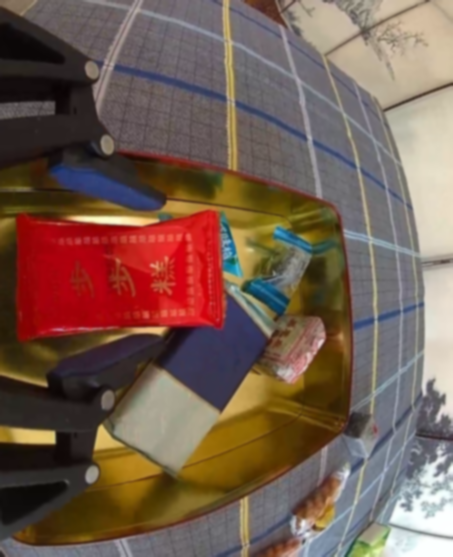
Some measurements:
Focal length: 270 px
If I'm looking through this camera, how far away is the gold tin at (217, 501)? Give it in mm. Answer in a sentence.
In this image, the depth of the gold tin at (217, 501) is roughly 110 millimetres.
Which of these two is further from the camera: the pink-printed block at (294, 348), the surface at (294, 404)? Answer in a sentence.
Given the pink-printed block at (294, 348) and the surface at (294, 404), the farther one from the lens is the surface at (294, 404).
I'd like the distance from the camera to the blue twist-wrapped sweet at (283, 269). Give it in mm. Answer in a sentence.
The blue twist-wrapped sweet at (283, 269) sits 182 millimetres from the camera.
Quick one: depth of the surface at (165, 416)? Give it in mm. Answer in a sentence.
The estimated depth of the surface at (165, 416) from the camera is 130 millimetres.
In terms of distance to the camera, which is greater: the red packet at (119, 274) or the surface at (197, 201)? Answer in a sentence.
From the camera's viewpoint, the farther of the red packet at (119, 274) and the surface at (197, 201) is the surface at (197, 201).
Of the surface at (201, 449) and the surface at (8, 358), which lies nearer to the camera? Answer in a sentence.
In the comparison between the surface at (201, 449) and the surface at (8, 358), the closer to the camera is the surface at (8, 358).
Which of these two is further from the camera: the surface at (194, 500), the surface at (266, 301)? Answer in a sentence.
In this photo, of the surface at (194, 500) and the surface at (266, 301), the more distant one is the surface at (266, 301).
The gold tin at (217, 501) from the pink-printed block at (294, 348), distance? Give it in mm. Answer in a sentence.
Measured point to point, the gold tin at (217, 501) and the pink-printed block at (294, 348) are 109 millimetres apart.
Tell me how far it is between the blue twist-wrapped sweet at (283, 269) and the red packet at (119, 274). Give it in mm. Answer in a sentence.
The Euclidean distance from the blue twist-wrapped sweet at (283, 269) to the red packet at (119, 274) measures 110 millimetres.
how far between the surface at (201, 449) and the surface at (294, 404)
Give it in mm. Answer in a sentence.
The Euclidean distance from the surface at (201, 449) to the surface at (294, 404) measures 92 millimetres.
